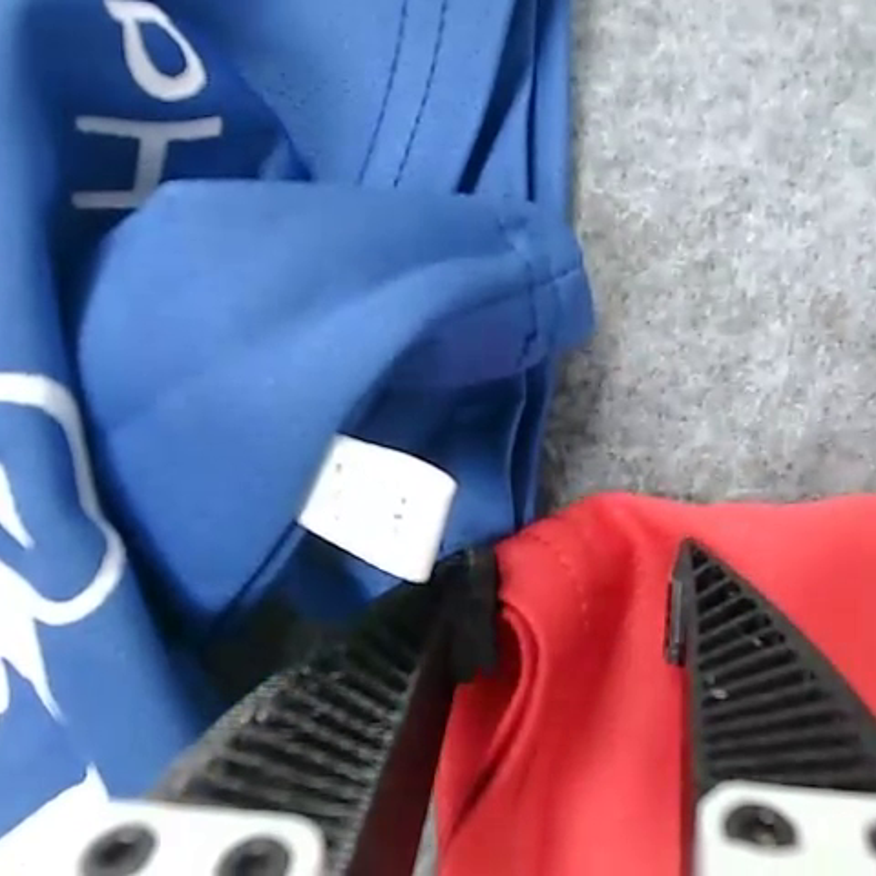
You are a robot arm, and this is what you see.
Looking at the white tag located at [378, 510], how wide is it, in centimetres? It measures about 1.6 cm.
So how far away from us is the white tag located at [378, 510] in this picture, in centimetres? Its depth is about 9.2 cm.
